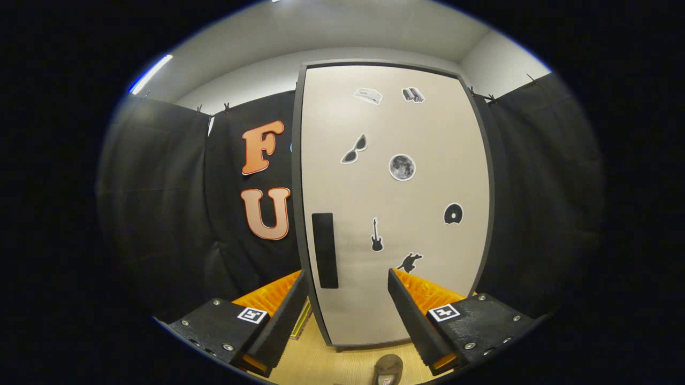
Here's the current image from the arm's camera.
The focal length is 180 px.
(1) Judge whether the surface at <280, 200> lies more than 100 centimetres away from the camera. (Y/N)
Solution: N
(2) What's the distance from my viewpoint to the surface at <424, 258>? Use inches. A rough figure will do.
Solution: 11 inches
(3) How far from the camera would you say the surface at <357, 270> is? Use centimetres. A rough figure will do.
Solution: 27 centimetres
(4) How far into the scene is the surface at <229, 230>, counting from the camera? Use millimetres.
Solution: 762 millimetres
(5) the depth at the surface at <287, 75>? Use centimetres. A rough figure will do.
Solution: 90 centimetres
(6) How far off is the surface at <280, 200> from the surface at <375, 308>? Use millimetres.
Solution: 651 millimetres
